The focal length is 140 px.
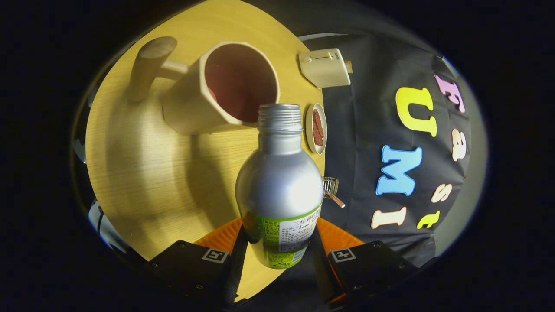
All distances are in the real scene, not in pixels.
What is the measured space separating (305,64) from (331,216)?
0.978 metres

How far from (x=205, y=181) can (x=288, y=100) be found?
341 millimetres

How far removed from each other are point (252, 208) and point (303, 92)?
516 mm

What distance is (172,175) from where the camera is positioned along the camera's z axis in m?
0.165

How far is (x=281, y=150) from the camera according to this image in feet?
0.272

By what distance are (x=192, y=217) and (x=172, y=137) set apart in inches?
5.94

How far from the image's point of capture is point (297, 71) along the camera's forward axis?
16.80 inches

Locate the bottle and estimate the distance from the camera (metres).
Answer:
(279, 186), 0.077 metres

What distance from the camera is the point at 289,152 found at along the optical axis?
0.085 meters

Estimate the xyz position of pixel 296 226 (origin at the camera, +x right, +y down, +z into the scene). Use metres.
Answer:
(0.010, 0.049, 0.085)

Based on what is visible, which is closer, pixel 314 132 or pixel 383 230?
pixel 314 132

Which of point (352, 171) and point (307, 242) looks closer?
point (307, 242)

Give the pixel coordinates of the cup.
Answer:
(221, 86)

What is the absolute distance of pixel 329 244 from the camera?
87 millimetres

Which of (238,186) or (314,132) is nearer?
(238,186)

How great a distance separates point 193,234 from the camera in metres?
0.182

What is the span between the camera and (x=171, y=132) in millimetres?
159

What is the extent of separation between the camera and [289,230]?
0.086m

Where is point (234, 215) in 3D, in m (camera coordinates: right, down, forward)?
(-0.094, 0.124, 0.258)
